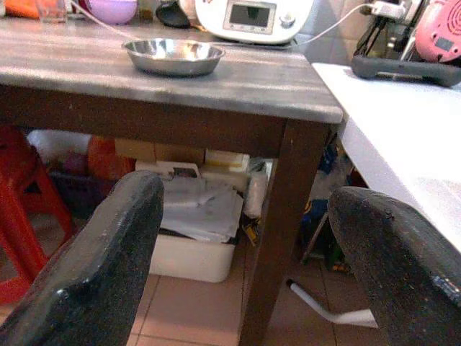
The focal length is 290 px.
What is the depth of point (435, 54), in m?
0.617
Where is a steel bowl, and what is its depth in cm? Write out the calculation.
Position in the image: (204, 60)
Edge pixels: (128, 54), (219, 61)
Size in the image = √((219 − 128)² + (61 − 54)²) = 91 px
True size ≈ 13.3 cm
Depth = focal length × true size / size in the image = 290 × 13.3 / 91 = 42.4 cm
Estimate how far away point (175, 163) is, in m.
0.973
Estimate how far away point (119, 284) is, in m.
0.066
